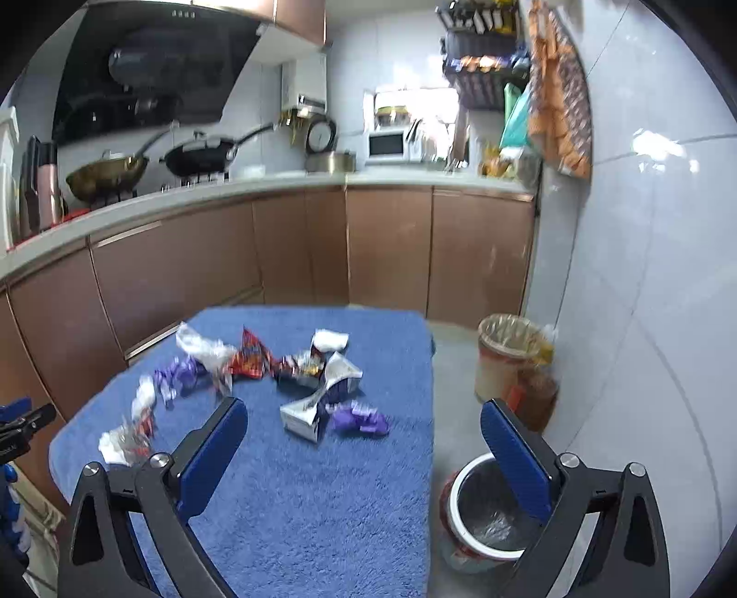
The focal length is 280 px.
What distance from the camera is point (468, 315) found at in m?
1.290

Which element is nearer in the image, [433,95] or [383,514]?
[383,514]

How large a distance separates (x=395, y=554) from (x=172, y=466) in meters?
0.237

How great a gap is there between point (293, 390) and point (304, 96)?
1.801 m

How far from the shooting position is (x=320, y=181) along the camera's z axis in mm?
1121

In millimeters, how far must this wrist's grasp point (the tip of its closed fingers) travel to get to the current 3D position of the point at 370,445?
226

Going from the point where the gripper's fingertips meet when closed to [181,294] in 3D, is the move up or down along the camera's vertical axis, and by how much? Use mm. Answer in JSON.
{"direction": "up", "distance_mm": 110}

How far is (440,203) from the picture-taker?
112.7 cm

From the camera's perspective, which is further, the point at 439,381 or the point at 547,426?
the point at 439,381

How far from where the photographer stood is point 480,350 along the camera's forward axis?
93.2 cm

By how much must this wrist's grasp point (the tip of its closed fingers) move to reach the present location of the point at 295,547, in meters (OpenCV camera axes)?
(-0.067, 0.182, 0.071)

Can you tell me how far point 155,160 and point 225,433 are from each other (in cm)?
139.8

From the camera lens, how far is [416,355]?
1.624 feet

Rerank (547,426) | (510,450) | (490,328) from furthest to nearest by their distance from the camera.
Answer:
(490,328), (547,426), (510,450)

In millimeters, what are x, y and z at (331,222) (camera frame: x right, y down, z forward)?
(-148, -458, 1278)

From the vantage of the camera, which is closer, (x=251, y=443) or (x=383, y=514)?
(x=383, y=514)

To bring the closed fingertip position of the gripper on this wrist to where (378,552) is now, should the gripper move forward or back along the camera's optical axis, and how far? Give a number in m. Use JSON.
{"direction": "forward", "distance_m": 0.069}

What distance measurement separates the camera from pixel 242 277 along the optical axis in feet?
2.938

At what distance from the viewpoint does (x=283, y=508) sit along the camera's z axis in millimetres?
242

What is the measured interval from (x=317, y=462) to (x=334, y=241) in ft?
3.856

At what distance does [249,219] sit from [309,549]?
3.037ft

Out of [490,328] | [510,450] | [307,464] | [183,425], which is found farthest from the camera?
[490,328]

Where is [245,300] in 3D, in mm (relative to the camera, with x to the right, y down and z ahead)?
(-412, -69, 930)

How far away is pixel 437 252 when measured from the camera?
4.039 feet

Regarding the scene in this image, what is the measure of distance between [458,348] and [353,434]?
109.9 cm

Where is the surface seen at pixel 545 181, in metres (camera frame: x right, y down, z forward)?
(0.623, -0.474, 0.738)

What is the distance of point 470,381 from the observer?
1106 mm
